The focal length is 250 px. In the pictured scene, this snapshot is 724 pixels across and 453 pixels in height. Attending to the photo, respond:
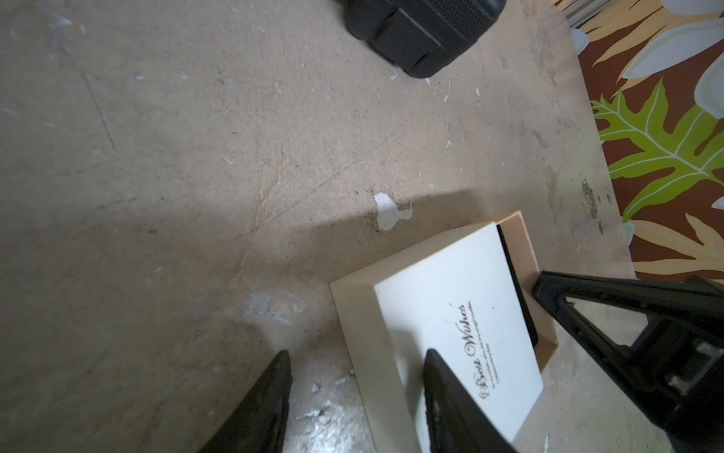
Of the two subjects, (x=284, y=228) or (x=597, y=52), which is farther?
(x=597, y=52)

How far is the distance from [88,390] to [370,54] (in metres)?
0.191

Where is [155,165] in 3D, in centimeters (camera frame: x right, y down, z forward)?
(-7.3, -1.9, 9.0)

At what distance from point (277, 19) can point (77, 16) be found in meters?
0.075

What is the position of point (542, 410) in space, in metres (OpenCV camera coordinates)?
(0.146, 0.140, 0.203)

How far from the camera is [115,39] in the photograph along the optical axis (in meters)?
0.090

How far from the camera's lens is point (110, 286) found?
79 millimetres

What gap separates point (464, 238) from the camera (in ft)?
0.404

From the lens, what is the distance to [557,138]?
336 mm

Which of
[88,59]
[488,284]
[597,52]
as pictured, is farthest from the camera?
[597,52]

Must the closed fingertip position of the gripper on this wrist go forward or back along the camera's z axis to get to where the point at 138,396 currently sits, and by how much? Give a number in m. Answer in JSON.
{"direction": "back", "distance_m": 0.017}

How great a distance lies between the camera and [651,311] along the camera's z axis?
13.2 cm

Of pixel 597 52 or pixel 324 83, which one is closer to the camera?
pixel 324 83

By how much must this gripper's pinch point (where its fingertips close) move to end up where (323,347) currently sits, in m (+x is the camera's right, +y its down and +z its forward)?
(-0.016, 0.002, 0.017)

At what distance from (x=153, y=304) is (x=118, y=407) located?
0.028 m

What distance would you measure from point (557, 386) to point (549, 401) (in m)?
0.020

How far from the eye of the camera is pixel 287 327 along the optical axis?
0.106 meters

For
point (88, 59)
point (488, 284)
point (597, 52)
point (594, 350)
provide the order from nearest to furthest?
1. point (88, 59)
2. point (488, 284)
3. point (594, 350)
4. point (597, 52)

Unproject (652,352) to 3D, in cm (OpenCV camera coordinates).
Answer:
(16.1, 6.6, 13.8)

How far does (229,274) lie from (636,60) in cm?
74.9

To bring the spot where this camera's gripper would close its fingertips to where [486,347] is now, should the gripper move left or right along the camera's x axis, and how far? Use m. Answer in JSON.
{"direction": "right", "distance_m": 0.059}

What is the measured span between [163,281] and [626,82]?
757mm

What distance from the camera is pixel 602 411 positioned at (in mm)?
267

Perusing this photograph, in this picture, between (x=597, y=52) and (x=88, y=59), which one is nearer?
(x=88, y=59)

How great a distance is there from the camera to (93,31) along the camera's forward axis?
0.087 m

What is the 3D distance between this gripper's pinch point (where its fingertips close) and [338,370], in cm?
2.5

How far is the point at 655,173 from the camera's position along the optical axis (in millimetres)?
464
